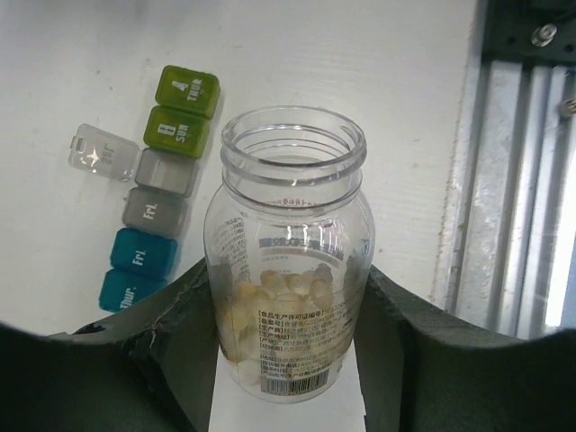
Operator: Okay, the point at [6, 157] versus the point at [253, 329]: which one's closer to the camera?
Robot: The point at [253, 329] is closest.
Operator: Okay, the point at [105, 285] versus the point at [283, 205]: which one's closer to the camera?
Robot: The point at [283, 205] is closest.
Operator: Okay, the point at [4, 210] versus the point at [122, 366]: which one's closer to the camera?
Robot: The point at [122, 366] is closest.
